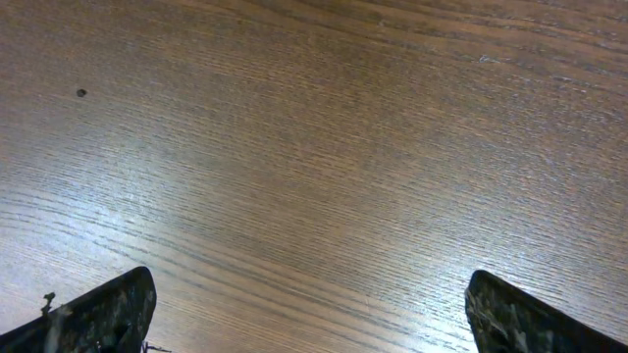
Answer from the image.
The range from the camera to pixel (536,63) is 13.2cm.
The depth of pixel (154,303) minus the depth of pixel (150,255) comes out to -11.1cm.
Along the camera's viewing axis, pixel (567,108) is 13.5cm out.
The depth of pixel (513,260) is 16.1cm.
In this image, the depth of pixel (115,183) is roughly 19.6cm.
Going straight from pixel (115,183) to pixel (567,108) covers 24.1cm.
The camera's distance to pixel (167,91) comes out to 17.0cm.
